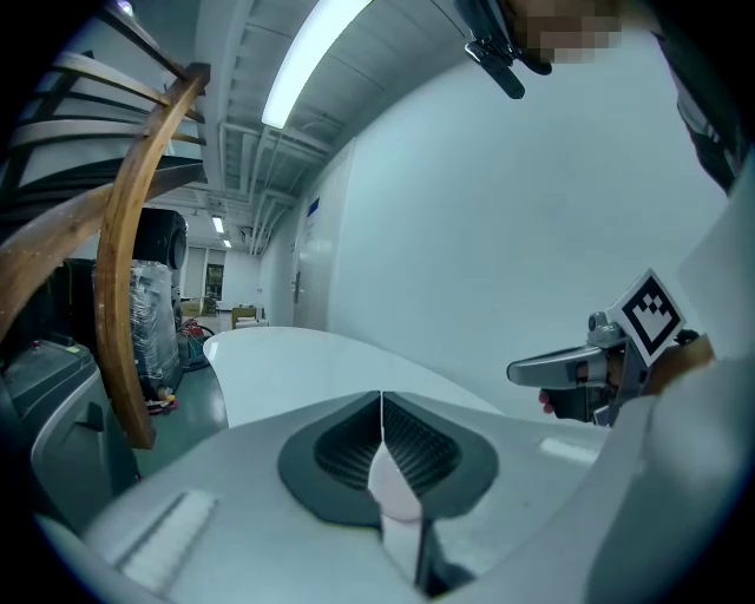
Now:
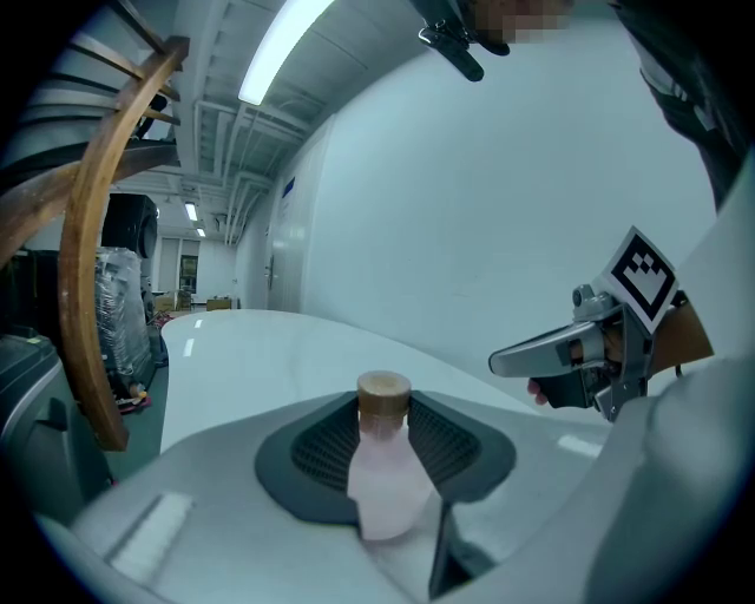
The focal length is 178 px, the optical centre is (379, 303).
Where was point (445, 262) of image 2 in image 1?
[463, 294]
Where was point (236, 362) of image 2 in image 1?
[280, 383]
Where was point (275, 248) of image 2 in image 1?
[301, 264]
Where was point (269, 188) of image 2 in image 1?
[293, 205]
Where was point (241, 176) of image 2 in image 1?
[266, 193]
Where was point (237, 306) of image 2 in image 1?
[262, 315]
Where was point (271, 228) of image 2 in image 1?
[297, 244]
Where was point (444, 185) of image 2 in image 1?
[463, 220]
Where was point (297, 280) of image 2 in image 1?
[323, 297]
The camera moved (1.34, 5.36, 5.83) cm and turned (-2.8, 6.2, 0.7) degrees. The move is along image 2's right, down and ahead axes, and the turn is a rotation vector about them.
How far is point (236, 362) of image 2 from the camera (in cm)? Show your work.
Same point in image 1: (280, 383)
Lens distortion: too large to triangulate
Estimated depth: about 28.1 cm
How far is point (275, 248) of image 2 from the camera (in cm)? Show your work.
Same point in image 1: (301, 264)
Lens distortion: too large to triangulate
Estimated depth: about 146.5 cm
